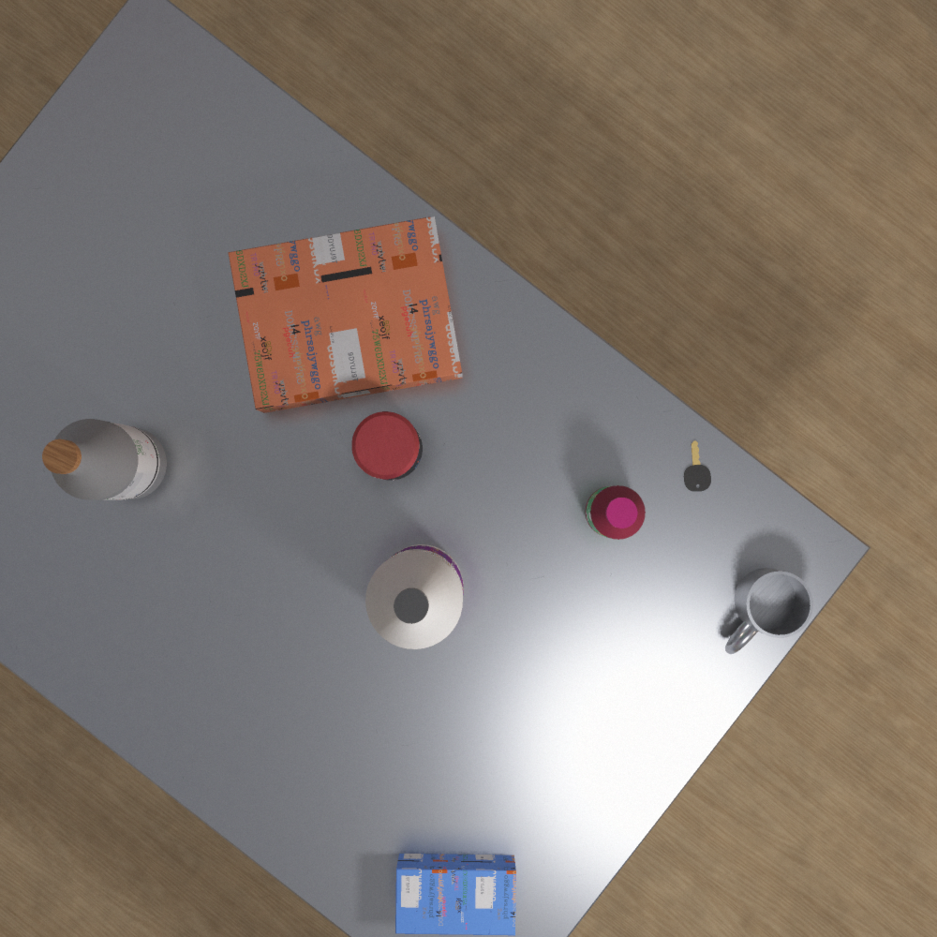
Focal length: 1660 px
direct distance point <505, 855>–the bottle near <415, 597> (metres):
0.4
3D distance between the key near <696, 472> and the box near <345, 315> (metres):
0.4
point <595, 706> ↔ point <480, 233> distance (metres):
0.9
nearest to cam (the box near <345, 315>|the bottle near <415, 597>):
bottle
